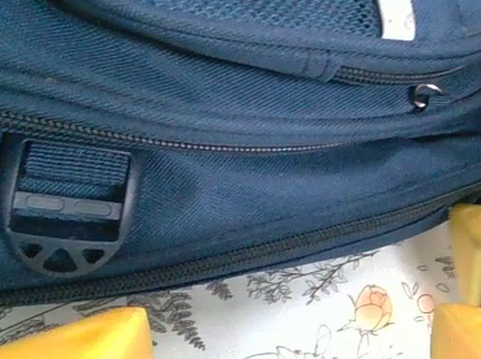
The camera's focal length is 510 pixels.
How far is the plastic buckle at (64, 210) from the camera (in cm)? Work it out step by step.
Physical size ≈ 2.8 cm
Edges: (1, 201), (131, 220)
Size in pixels = √((131 - 1)² + (220 - 201)²) = 131 px
Depth = focal length × physical size / size in pixels = 510 × 2.8 / 131 = 10.9 cm
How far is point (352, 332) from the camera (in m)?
0.192
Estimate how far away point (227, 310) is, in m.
0.178
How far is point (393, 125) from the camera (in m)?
0.150
